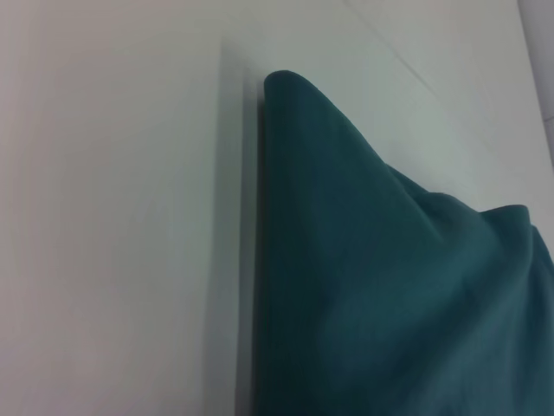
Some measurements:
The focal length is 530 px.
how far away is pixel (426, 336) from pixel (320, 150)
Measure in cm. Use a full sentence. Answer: Measured point to point, pixel (320, 150) and pixel (426, 336) are 9.2 cm apart.
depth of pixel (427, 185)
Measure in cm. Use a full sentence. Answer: Seen from the camera, pixel (427, 185) lies at a depth of 39.7 cm.
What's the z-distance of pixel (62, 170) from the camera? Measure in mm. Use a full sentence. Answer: From the lens, pixel (62, 170) is about 167 mm away.
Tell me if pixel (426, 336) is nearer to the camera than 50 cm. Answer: yes
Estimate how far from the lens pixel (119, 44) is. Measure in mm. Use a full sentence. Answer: The depth of pixel (119, 44) is 198 mm.
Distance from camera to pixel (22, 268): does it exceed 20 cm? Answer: no
